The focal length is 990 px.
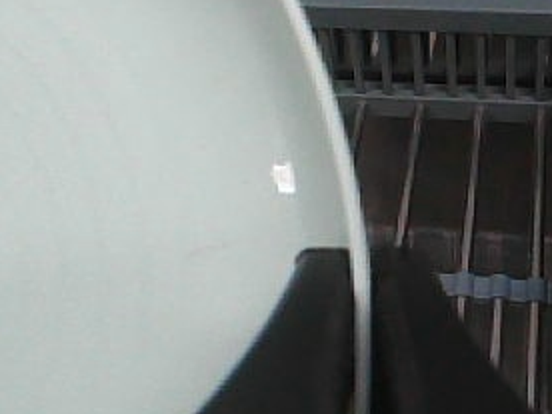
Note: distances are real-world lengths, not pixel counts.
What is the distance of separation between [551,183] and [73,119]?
35.0 centimetres

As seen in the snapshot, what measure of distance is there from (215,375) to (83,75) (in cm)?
5.1

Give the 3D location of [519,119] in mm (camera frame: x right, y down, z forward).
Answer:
(128, -45, 517)

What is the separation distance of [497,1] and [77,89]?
39.5 cm

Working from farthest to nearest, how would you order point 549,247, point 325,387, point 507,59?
point 507,59
point 549,247
point 325,387

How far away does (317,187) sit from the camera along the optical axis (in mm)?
136

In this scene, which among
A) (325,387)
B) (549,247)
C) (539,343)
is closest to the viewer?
(325,387)

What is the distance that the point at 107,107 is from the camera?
159 mm

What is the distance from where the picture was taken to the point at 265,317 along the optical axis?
150 mm

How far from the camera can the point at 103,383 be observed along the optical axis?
0.162 metres

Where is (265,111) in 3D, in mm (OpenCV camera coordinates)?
(-2, -14, 150)

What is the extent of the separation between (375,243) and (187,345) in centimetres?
33.8

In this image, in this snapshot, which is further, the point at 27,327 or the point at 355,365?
the point at 27,327

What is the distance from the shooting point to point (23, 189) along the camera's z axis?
0.543 ft

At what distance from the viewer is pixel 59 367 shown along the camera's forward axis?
16.5 centimetres

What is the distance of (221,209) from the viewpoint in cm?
15.4

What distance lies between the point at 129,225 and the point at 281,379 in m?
0.076

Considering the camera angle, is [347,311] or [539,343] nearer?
[347,311]

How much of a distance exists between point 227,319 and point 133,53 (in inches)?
1.72

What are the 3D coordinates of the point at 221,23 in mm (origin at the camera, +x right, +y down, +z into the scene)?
(-9, -28, 152)

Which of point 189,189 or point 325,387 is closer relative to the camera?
point 325,387

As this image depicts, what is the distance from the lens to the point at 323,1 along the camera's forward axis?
21.21 inches

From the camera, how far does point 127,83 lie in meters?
0.158
